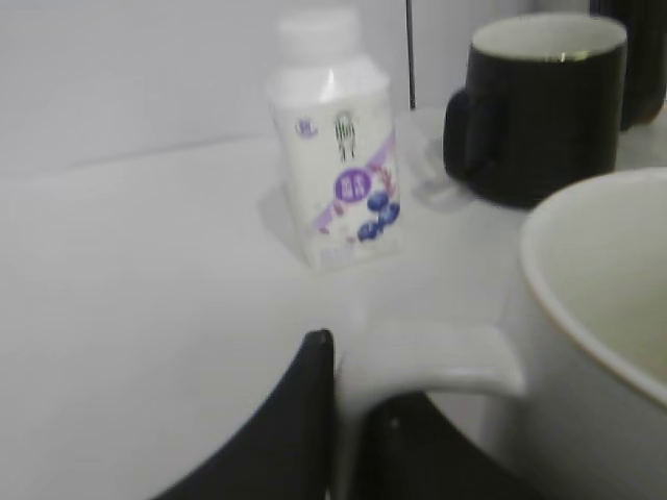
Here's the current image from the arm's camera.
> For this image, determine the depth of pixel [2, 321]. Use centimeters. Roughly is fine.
28 cm.
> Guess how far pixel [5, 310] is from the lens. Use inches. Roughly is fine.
11 in.
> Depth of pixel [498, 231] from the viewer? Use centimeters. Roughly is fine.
29 cm.
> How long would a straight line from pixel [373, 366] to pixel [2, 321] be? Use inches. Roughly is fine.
10 in.
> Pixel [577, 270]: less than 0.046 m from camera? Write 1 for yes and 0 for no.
0
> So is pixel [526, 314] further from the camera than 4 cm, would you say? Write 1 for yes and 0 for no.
1
